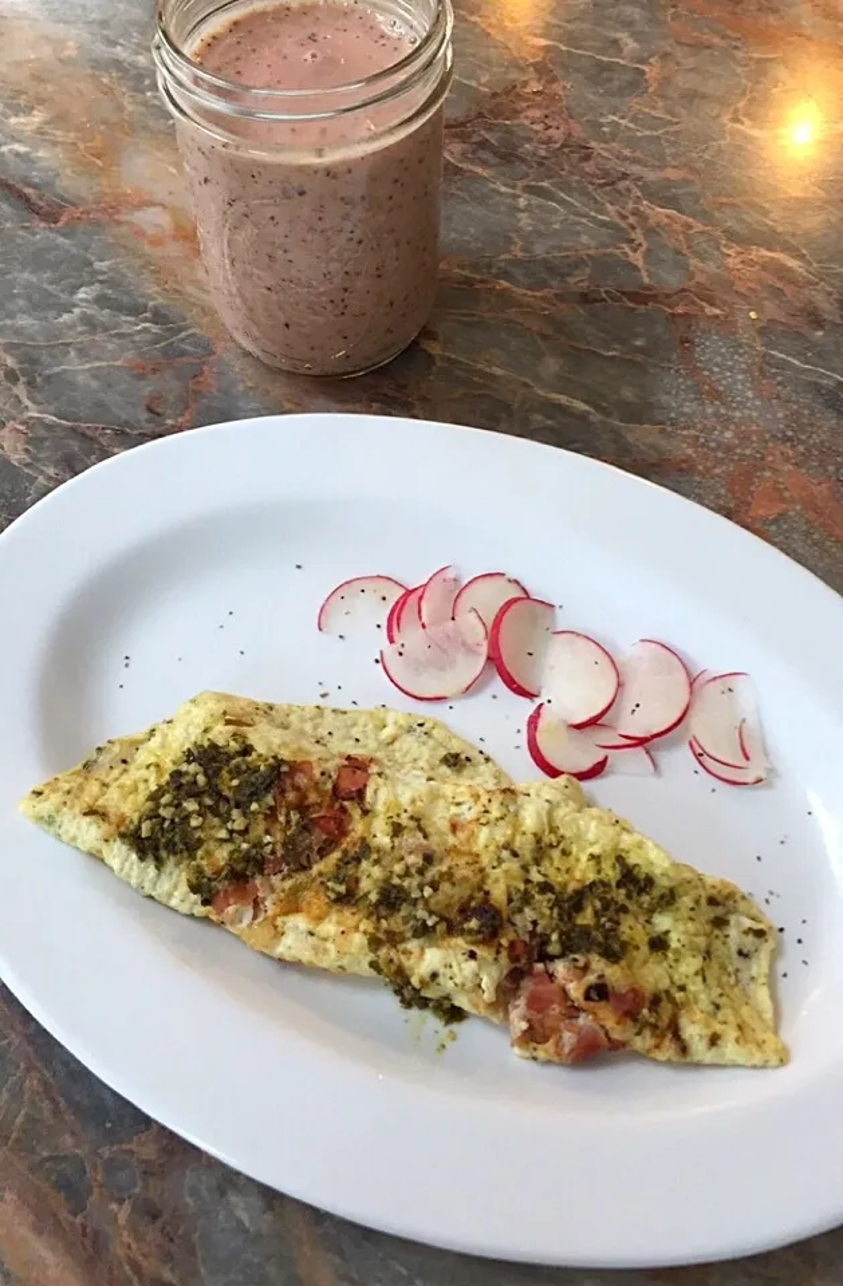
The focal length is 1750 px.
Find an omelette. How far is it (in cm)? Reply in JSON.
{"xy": [429, 880], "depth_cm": 43.2}
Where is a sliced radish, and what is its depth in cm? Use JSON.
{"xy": [438, 659], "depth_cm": 47.8}
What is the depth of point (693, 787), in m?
0.45
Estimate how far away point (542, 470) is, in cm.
49.5
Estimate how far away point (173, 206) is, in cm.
62.8
